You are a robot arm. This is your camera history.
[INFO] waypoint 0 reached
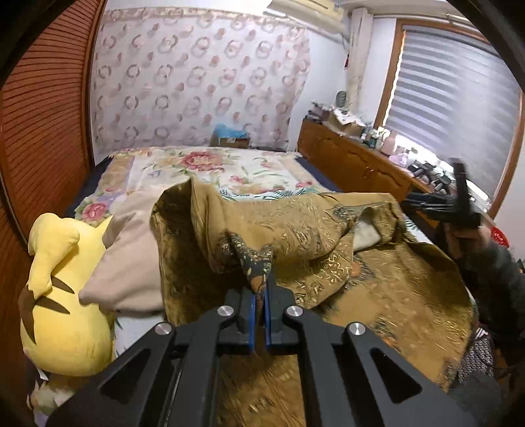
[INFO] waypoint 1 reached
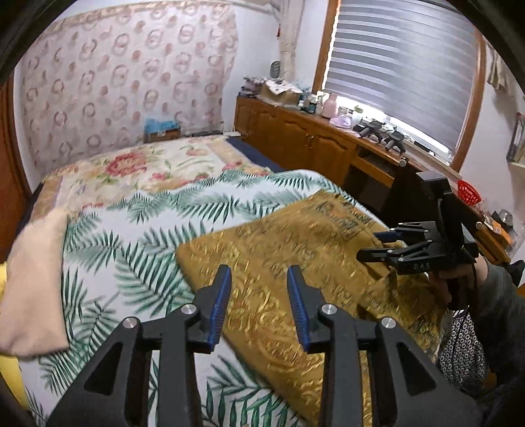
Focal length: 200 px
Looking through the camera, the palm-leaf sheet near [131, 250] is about 24 cm away.
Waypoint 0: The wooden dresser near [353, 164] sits 163 cm from the camera.
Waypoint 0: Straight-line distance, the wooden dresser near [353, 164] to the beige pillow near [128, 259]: 183 cm.
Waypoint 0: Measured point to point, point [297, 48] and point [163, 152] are 180 cm apart.
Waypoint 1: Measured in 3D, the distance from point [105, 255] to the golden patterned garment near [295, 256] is 27 cm.
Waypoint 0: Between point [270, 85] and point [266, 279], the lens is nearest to point [266, 279].
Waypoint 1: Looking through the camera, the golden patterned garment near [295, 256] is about 27 cm away.
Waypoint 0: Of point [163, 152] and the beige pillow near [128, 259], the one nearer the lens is the beige pillow near [128, 259].
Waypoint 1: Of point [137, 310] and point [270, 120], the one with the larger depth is point [270, 120].
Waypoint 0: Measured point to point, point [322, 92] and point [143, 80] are 200 cm apart.
